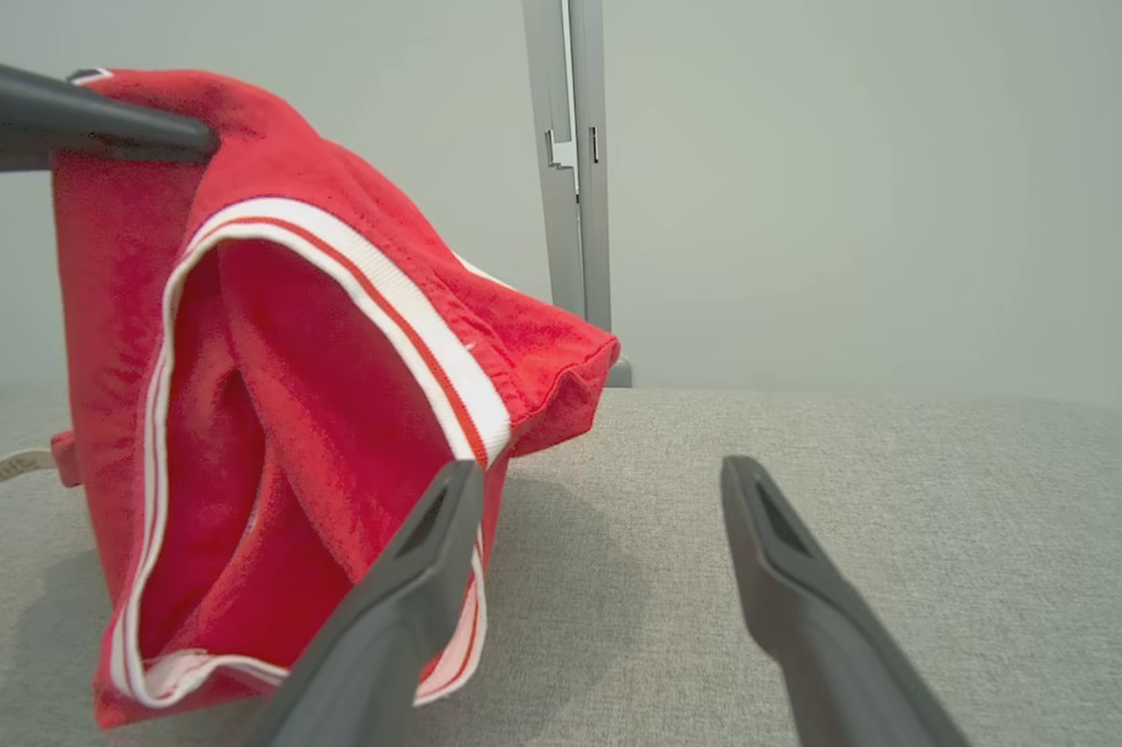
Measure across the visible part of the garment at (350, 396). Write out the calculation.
True size ≈ 14.3 cm
Edge pixels: (71, 398), (598, 396)
Apparent size = sqrt((598 - 71)^2 + (398 - 396)^2) = 527 px
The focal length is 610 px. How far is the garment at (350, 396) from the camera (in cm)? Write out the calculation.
Distance from the camera = focal length * true size / apparent size = 610 * 14.3 / 527 = 16.6 cm
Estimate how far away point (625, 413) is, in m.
0.384
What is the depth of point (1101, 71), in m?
0.536
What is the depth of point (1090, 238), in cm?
60.8
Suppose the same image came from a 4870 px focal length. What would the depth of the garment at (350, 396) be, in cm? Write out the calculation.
Distance from the camera = focal length * true size / apparent size = 4870 * 14.3 / 527 = 132.1 cm
